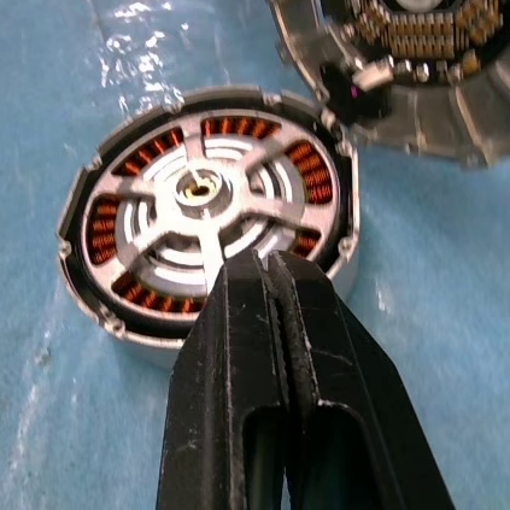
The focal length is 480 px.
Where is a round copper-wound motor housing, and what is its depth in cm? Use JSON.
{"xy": [221, 173], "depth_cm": 14.5}
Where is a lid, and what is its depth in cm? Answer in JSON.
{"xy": [449, 45], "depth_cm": 12.4}
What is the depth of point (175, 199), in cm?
14.4
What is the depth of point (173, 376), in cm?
6.8
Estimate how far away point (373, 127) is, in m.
0.147
